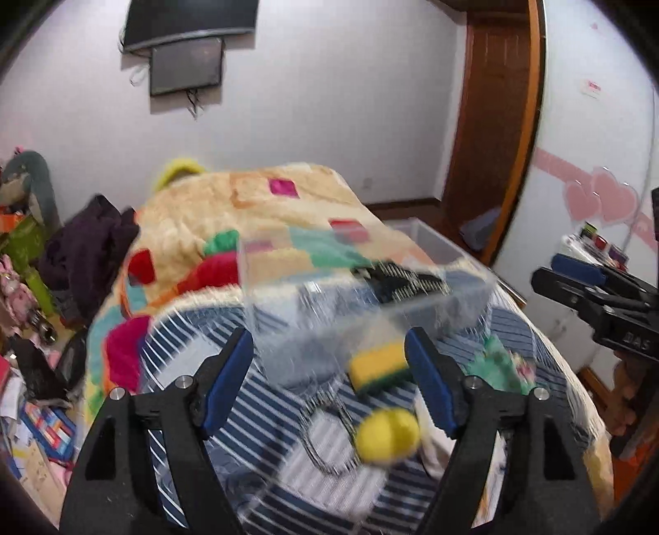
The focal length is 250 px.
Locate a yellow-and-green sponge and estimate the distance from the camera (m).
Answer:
(379, 366), 0.191 m

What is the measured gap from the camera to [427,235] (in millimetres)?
335

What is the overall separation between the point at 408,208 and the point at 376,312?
2.14 meters

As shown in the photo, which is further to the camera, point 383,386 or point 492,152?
point 492,152

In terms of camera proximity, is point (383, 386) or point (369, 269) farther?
point (369, 269)

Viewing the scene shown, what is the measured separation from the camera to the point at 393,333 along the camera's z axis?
0.21 metres

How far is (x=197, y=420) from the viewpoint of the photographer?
5.4cm

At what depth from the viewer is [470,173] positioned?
5.932 feet

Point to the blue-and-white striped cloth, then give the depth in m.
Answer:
(264, 416), 0.177 m

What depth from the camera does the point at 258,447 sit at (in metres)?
0.15

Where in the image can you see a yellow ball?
[387,436]

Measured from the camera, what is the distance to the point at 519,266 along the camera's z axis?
3.518ft

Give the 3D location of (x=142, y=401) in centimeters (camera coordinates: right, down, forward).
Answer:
(-5.9, 4.2, 5.4)

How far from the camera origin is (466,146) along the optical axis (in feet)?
5.75

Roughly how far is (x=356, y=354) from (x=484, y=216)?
70.57 inches

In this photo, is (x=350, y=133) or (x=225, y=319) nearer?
(x=225, y=319)

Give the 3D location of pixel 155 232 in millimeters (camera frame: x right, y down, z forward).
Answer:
(-431, -85, 513)

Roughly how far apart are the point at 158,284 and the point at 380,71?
1757 millimetres

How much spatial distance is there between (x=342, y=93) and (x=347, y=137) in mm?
313

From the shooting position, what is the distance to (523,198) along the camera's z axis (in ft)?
3.22
